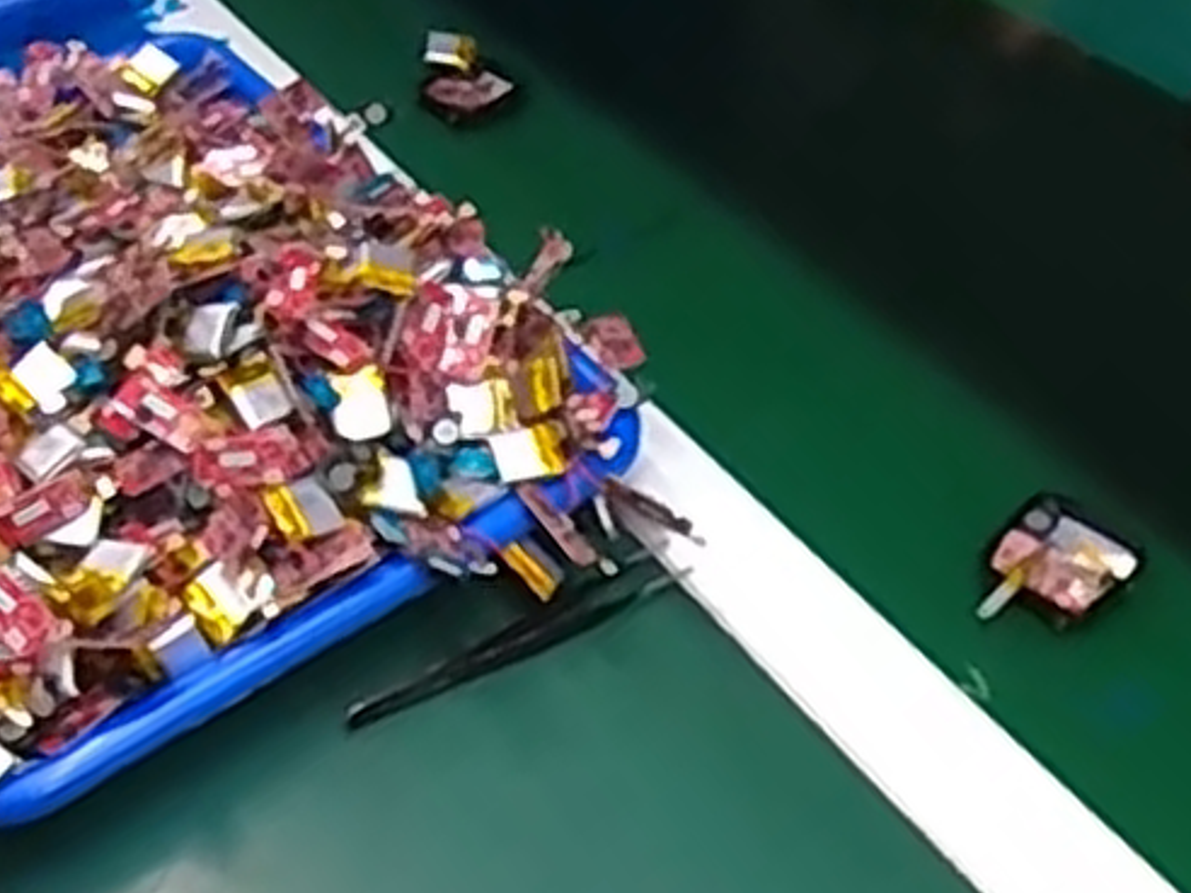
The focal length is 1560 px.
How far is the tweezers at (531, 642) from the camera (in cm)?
47.9
